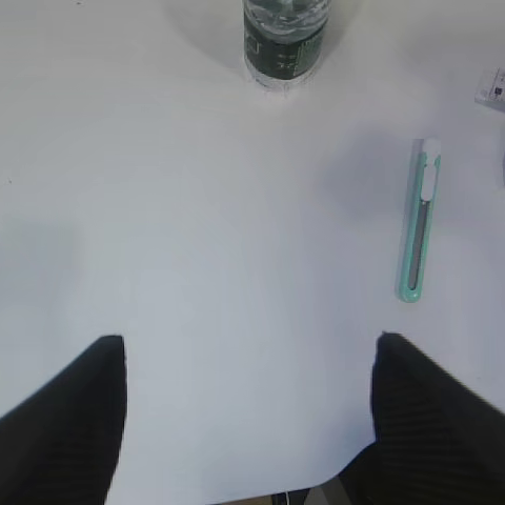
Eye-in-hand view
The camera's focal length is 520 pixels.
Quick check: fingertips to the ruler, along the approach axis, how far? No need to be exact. 34 cm
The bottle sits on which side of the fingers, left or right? Right
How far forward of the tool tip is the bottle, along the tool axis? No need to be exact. 26 cm
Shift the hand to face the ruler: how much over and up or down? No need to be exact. 21 cm right, 3 cm up
